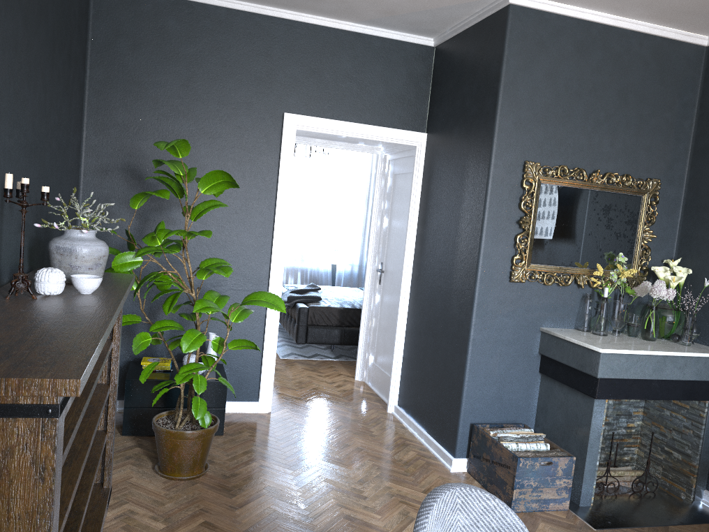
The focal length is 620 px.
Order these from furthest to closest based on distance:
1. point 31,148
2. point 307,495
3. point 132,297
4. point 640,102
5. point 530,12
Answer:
point 132,297
point 640,102
point 530,12
point 307,495
point 31,148

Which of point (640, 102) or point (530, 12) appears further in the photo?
point (640, 102)

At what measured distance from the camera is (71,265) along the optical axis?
2586 millimetres

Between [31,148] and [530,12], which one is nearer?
[31,148]

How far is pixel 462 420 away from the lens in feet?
13.1

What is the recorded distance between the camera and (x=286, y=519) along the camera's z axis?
3152 millimetres

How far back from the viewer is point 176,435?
3.40m

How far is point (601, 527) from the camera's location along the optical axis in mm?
3408

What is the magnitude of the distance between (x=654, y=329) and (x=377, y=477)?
199 cm

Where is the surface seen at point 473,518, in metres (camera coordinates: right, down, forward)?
(0.35, 0.75, 1.83)

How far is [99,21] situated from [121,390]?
2.57 meters

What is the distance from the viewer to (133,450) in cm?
381

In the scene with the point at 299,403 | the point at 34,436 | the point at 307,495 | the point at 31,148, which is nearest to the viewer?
the point at 34,436

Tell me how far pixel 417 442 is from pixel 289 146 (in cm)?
236

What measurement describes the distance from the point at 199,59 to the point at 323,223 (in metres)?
5.14

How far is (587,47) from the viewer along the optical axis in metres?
3.96

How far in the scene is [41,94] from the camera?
2.94 m

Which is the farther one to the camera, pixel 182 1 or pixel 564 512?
pixel 182 1

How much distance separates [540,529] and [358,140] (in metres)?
3.42

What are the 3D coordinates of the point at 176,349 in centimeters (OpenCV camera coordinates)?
(-132, 62, 456)

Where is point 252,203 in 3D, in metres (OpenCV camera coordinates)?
(-0.75, -0.46, 4.60)

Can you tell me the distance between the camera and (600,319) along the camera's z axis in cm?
398

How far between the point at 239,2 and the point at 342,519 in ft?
11.4
